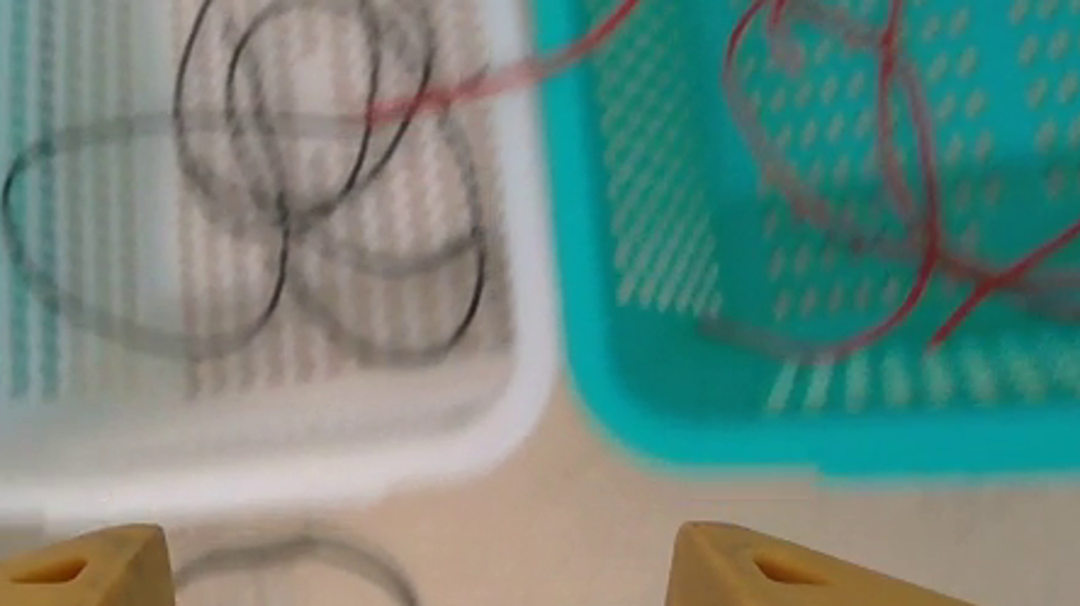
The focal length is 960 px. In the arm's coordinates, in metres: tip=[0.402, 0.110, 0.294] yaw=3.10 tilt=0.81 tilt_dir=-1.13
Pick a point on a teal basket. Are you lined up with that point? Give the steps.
Teal basket: pixel (1056, 8)
Spot straight below the gripper: (772, 484)
Error right in the image ≈ 0.106 m
Error up in the image ≈ 0.158 m
Image right, in the arm's axes = (cos(yaw), sin(yaw)) = (cos(3.10), sin(3.10)) = (-0.999, 0.042)
Image up, in the arm's axes = (-sin(yaw), cos(yaw)) = (-0.042, -0.999)
Move = error right * image right + error up * image up = 0.106 * (-0.999, 0.042) + 0.158 * (-0.042, -0.999) = (-0.113, -0.153) m
Target = tip + move = (0.402, 0.110) + (-0.113, -0.153) = (0.289, -0.043) m
Distance to move = sqrt((-0.113)^2 + (-0.153)^2) = 0.190 m
Lined up (within 0.02 m)? 0.190 >= 0.02, so no
